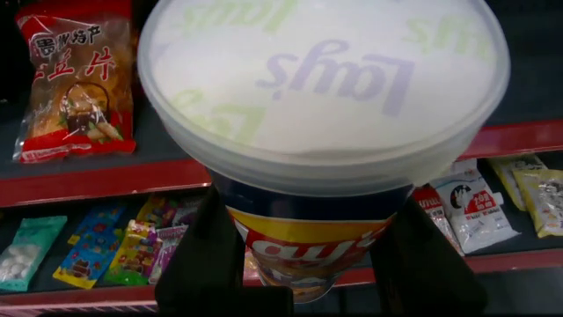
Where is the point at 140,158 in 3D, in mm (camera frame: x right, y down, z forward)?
(-191, -11, 379)

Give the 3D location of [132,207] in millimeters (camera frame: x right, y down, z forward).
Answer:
(-442, 122, 832)

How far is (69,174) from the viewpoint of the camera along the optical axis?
0.383m

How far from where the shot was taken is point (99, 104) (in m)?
0.390

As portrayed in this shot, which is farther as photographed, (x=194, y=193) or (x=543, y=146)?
(x=194, y=193)

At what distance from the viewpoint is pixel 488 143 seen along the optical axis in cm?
34.6

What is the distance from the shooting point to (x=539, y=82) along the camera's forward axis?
388mm

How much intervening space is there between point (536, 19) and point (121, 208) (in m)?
1.062

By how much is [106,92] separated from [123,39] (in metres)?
0.097

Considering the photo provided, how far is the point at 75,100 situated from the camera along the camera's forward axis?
0.390 metres

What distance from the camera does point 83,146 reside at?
0.395 metres

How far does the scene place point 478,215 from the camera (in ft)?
2.232

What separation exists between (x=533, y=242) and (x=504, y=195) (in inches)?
5.28

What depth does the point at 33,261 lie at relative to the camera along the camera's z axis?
73.4 cm

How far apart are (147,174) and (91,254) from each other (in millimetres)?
556

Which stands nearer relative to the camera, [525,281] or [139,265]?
[139,265]

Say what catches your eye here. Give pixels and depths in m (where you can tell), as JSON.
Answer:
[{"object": "red snack bag", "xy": [79, 79], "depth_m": 0.395}, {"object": "dark-blue chip can", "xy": [321, 105]}]

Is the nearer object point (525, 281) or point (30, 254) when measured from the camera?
point (30, 254)
